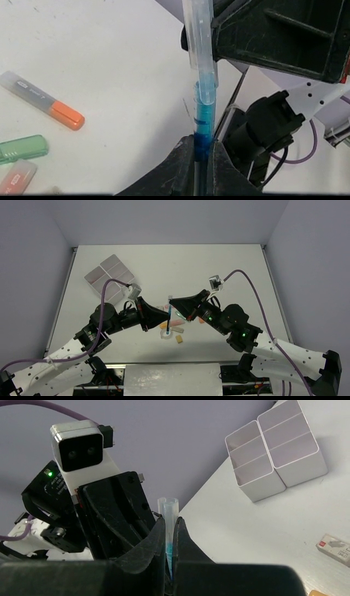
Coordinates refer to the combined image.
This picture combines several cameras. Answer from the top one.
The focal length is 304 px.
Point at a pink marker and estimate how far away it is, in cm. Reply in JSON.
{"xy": [16, 176], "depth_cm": 33.6}
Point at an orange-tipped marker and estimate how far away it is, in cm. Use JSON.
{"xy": [46, 99], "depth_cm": 40.5}
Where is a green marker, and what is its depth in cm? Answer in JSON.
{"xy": [6, 151], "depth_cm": 34.6}
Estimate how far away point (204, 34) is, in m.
0.115
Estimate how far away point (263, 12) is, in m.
0.134
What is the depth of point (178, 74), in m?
0.615
